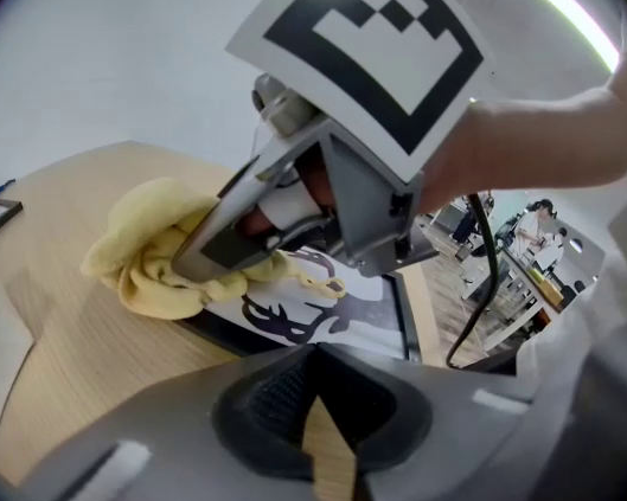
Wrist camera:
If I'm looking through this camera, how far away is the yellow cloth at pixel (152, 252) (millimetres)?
108
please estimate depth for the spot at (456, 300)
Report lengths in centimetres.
169.0
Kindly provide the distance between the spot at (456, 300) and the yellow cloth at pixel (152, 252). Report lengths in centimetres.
243.4
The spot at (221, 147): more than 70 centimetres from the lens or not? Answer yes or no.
yes
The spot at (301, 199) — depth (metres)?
0.094
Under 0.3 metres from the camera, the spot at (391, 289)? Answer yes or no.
yes
